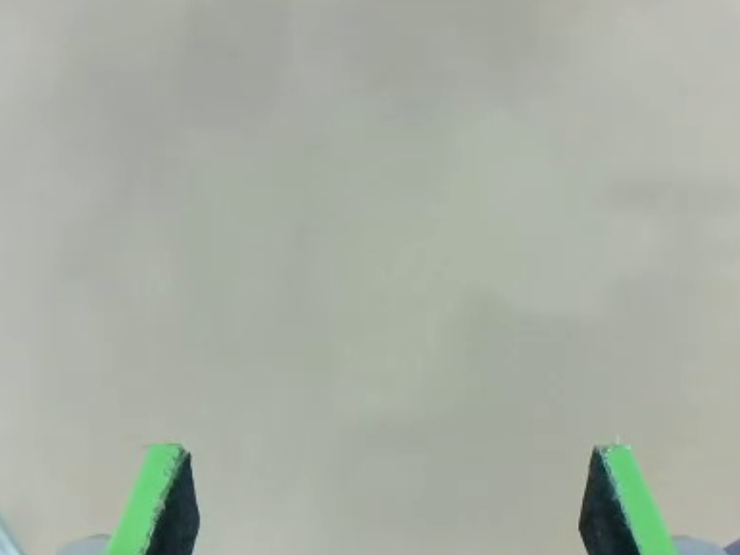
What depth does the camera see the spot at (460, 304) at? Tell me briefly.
38.6 cm or so.
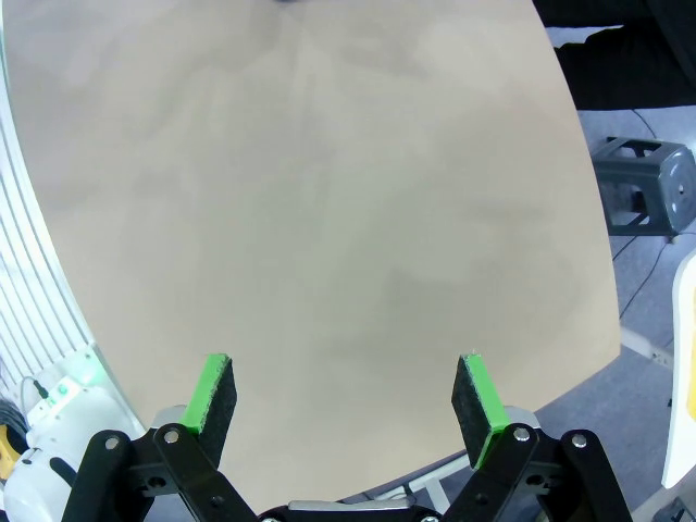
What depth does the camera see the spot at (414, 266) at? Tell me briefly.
39.1 cm or so.
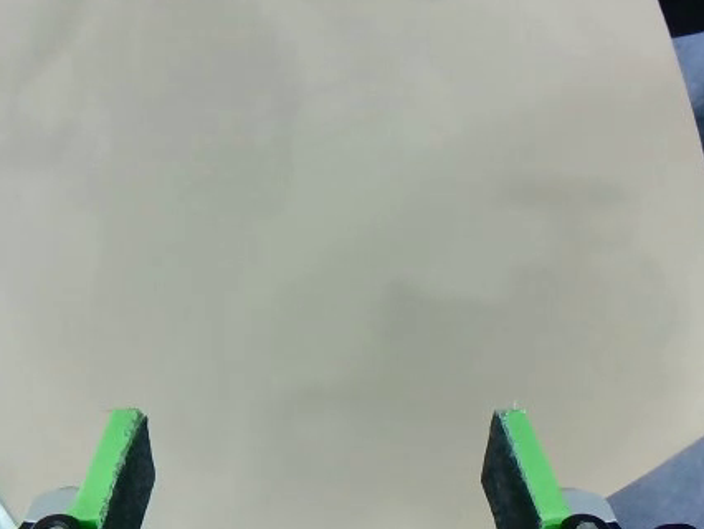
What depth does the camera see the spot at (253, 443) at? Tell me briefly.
39.2 cm or so.
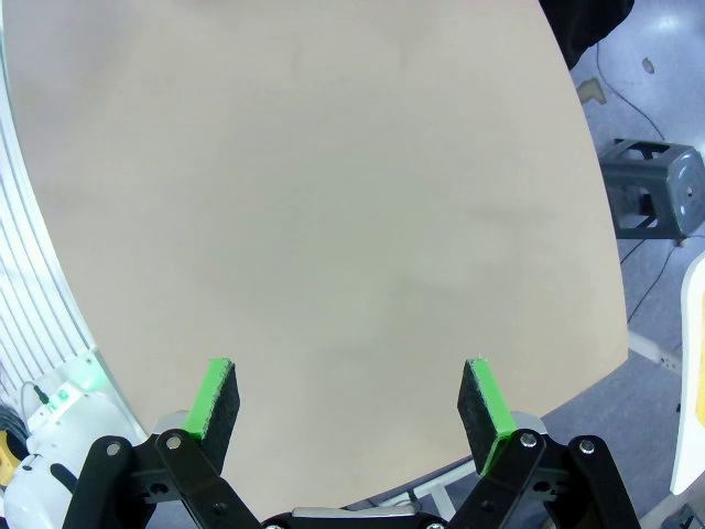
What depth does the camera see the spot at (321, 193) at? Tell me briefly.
36.4 cm or so.
